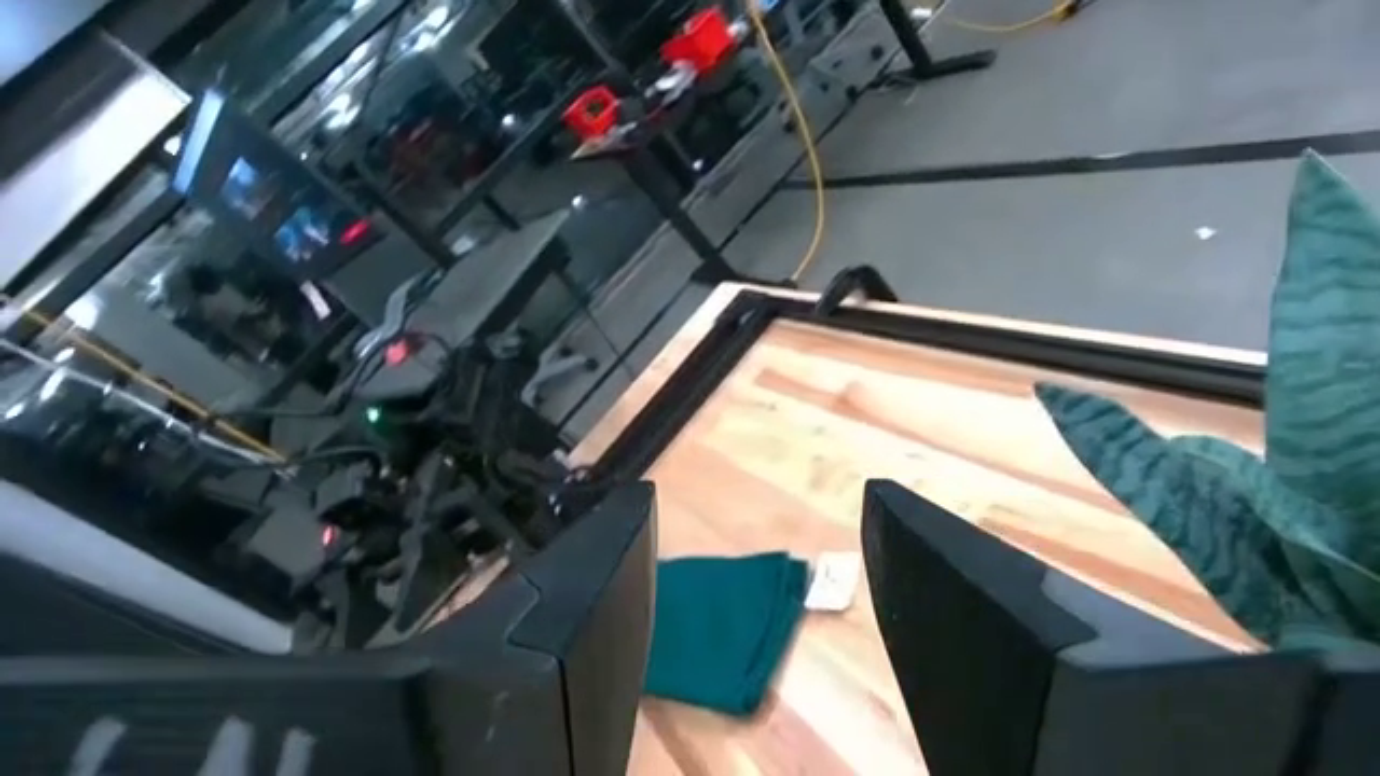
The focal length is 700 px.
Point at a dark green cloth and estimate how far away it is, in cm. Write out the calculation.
Pixel: (729, 600)
Opposite edges: (718, 710), (734, 558)
Span in the image = √((734 − 718)² + (710 − 558)²) = 153 px
Real span ≈ 12.3 cm
Distance = focal length × real span / span in the image = 700 × 12.3 / 153 = 56.3 cm
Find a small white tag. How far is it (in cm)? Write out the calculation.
Pixel: (842, 563)
Opposite edges: (827, 609), (841, 552)
Span in the image = √((841 − 827)² + (609 − 552)²) = 59 px
Real span ≈ 4.6 cm
Distance = focal length × real span / span in the image = 700 × 4.6 / 59 = 54.6 cm
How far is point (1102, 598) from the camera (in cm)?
6.7
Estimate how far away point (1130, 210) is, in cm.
186.1
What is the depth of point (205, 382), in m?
3.333
